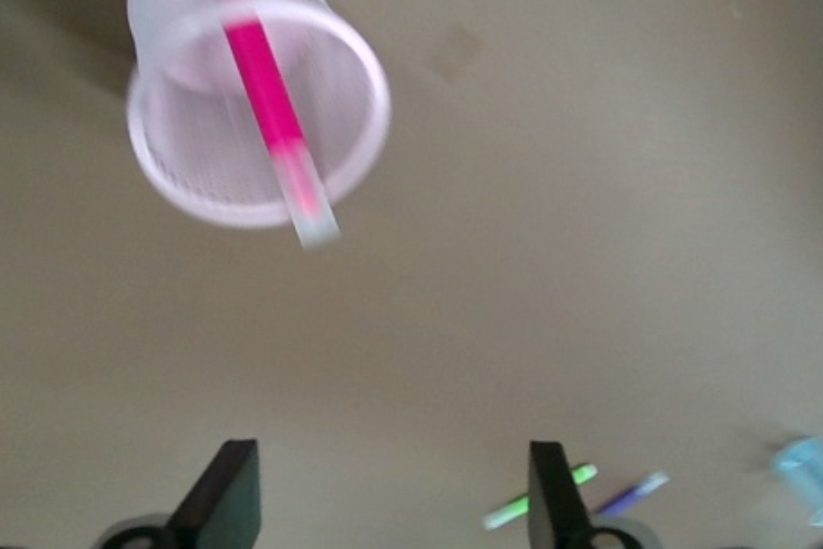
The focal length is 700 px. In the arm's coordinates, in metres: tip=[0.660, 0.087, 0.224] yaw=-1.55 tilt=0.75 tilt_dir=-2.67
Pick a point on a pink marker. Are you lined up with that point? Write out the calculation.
Pink marker: at (274, 112)
Spot straight below the gripper: (256, 119)
Error right in the image ~ 0.007 m
Error up in the image ~ 0.002 m
Image right, in the arm's axes = (cos(yaw), sin(yaw)) = (cos(-1.55), sin(-1.55)) = (0.021, -1.000)
Image up, in the arm's axes = (-sin(yaw), cos(yaw)) = (1.000, 0.021)
Move = error right * image right + error up * image up = 0.007 * (0.021, -1.000) + 0.002 * (1.000, 0.021) = (0.002, -0.007) m
Target = tip + move = (0.660, 0.087) + (0.002, -0.007) = (0.662, 0.080) m
Length of the move = sqrt(0.002**2 + (-0.007)**2) = 0.007 m
Lined up (within 0.02 m)? 0.007 < 0.02, so yes
